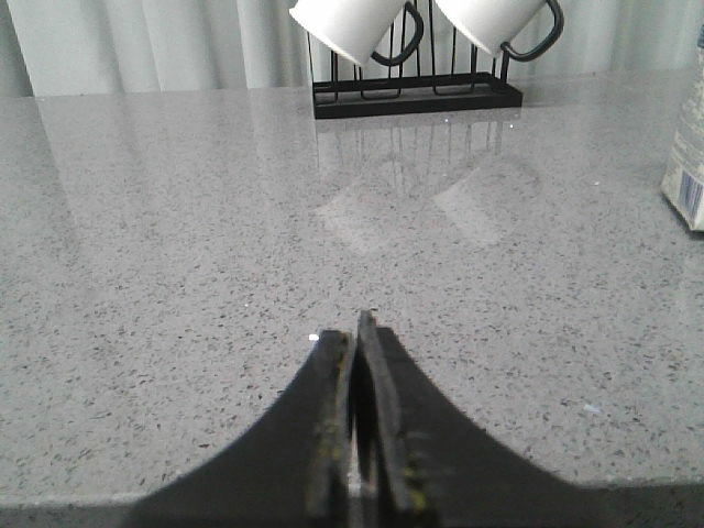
[request] The spot at column 4, row 389 nearer to the lens than the spot at column 100, row 59? (yes/no)
[reply] yes
[request] Looking at this photo, what's the depth of the spot at column 283, row 221 (cm)?
[reply] 35.0
[request] Of the spot at column 422, row 308 and the spot at column 270, row 438, is the latter farther from the camera? (yes/no)
[reply] no
[request] Can you tell how far the spot at column 271, row 249 is from the camera (cm)?
[reply] 31.6
[request] What's the camera depth reading for the spot at column 96, row 304 (cm)?
[reply] 27.1
[request] Kindly provide the distance between the spot at column 283, row 221 and the spot at column 422, row 308. (Unit: cm)
[reply] 13.0
